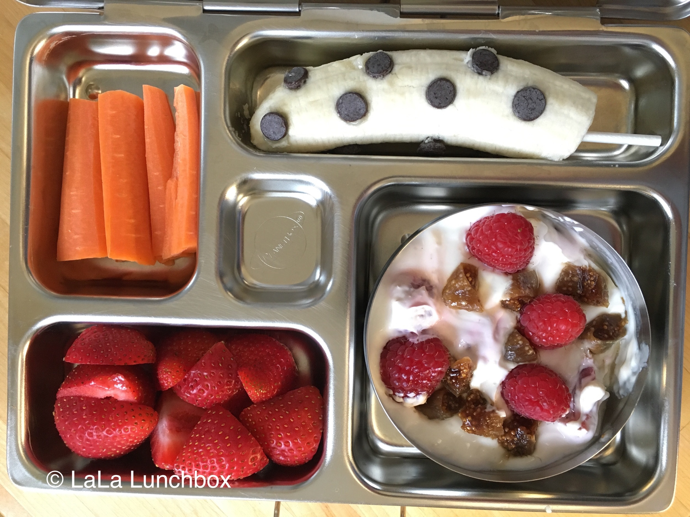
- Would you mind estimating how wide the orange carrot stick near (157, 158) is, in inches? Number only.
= 0.4
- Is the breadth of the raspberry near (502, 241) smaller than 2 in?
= yep
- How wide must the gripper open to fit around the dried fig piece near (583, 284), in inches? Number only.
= 0.5
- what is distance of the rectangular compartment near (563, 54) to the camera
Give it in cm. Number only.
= 23.3
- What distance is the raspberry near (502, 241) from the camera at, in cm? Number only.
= 19.8
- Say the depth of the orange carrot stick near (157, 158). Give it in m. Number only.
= 0.238
